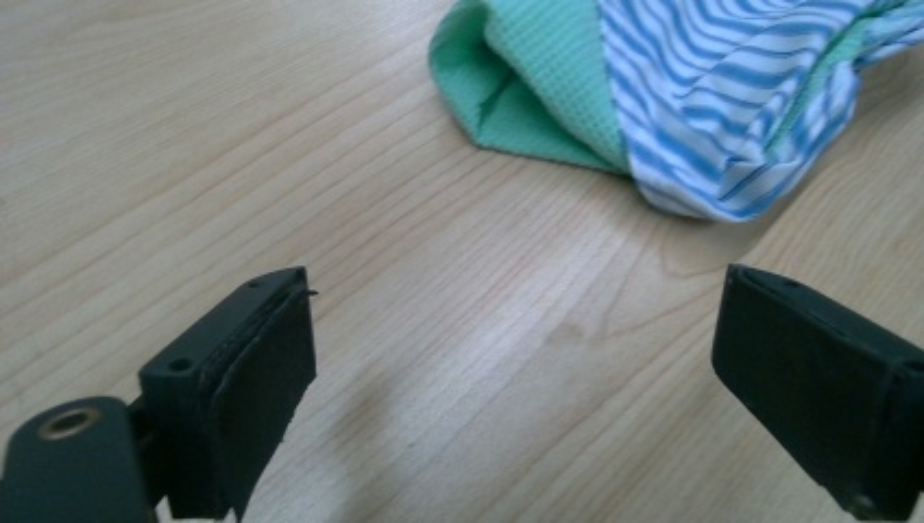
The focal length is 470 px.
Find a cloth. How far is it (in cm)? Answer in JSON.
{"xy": [685, 92], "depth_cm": 15.8}
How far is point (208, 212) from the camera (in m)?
0.15
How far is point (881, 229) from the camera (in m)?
0.14
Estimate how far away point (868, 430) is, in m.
0.06
